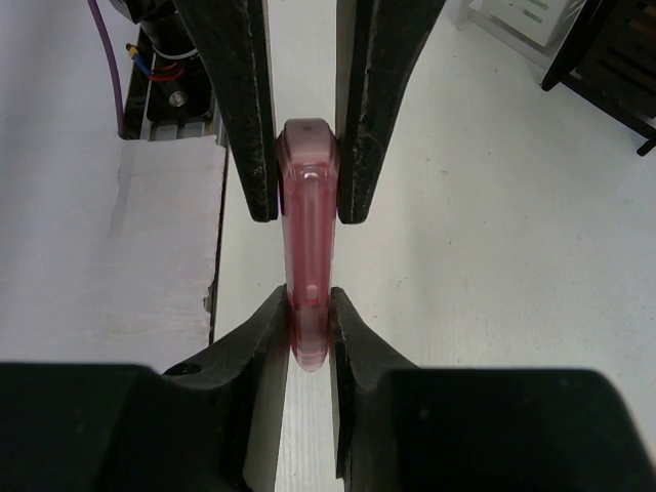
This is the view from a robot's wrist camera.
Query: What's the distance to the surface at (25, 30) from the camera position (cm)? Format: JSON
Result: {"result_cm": 49.4}
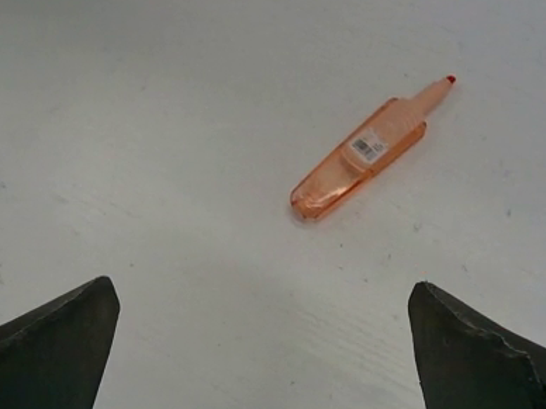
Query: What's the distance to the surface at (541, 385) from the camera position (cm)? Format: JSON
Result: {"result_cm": 7.9}
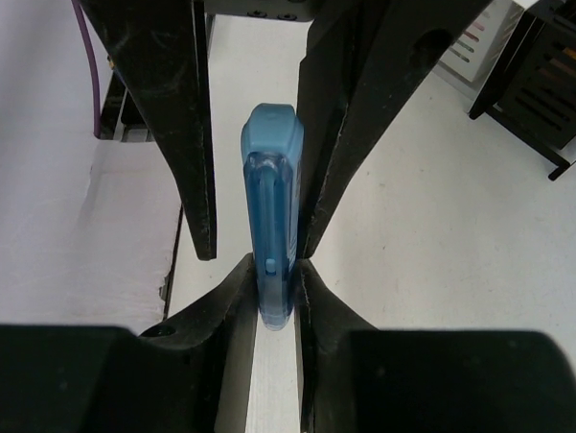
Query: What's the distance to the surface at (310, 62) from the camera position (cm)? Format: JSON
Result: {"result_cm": 12.1}
